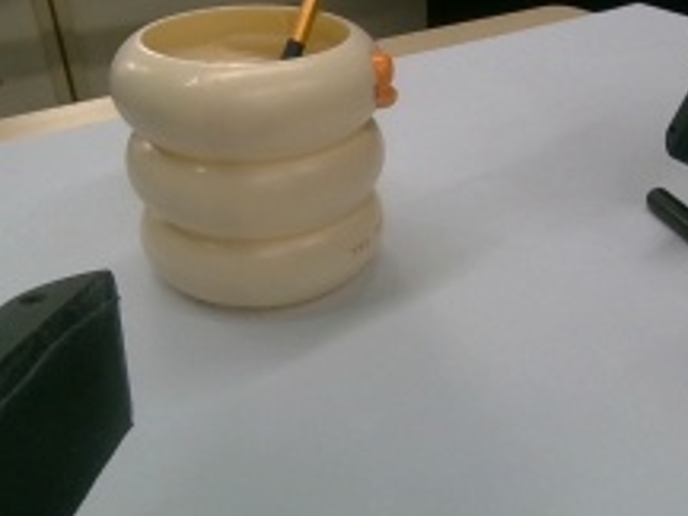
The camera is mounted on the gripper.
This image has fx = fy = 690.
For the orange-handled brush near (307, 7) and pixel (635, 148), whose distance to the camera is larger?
Pixel (635, 148) lies farther out.

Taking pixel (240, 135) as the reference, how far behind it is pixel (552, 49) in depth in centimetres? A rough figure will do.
by 32cm

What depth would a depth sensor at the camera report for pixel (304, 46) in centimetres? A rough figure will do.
Depth: 28cm.

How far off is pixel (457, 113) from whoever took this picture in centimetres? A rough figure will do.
It's roughly 45cm from the lens.

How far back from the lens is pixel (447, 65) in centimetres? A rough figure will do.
52cm, roughly.

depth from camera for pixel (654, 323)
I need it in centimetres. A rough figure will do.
Roughly 27cm from the viewpoint.

